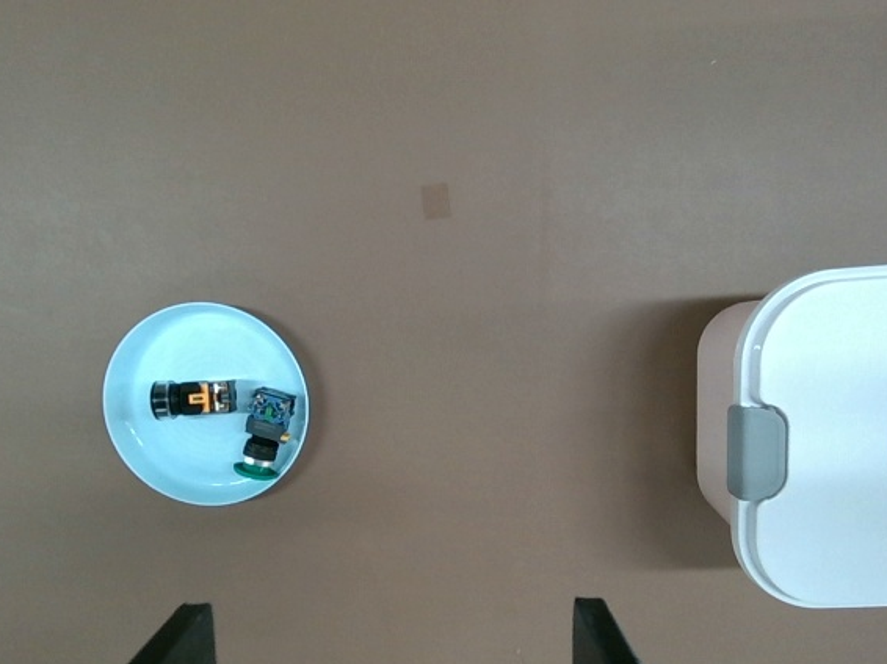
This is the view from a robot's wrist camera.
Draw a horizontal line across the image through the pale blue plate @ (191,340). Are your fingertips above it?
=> no
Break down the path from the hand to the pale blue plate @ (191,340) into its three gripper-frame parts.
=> left 211 millimetres, up 66 millimetres and forward 390 millimetres
